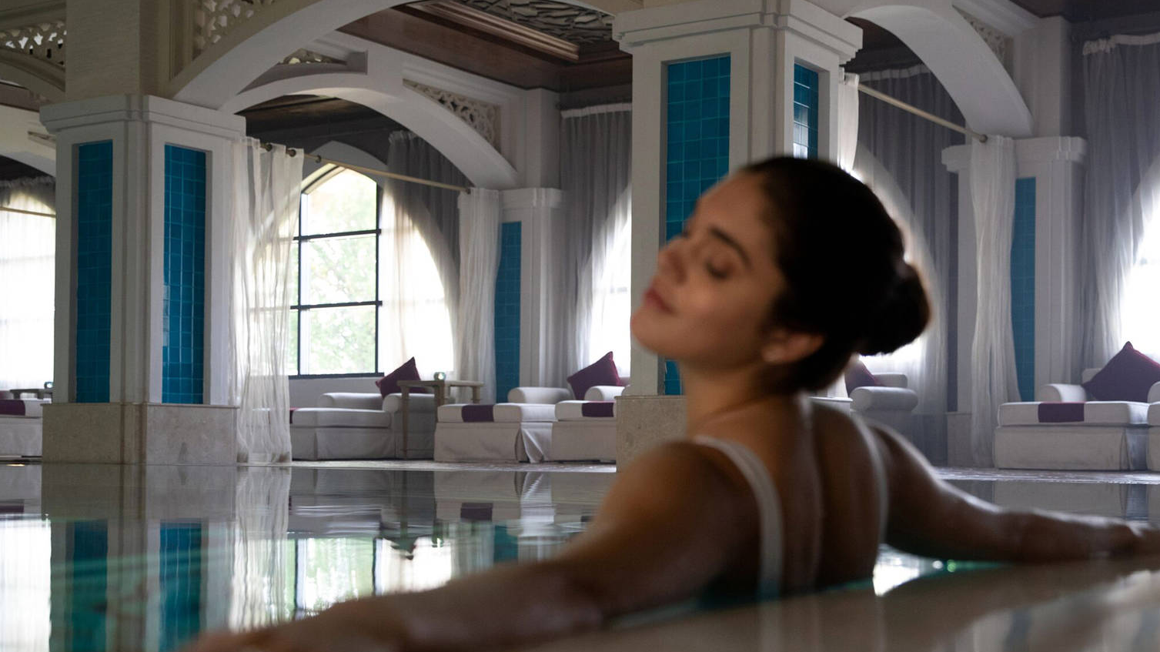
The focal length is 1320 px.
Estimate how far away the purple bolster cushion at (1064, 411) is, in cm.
876.6
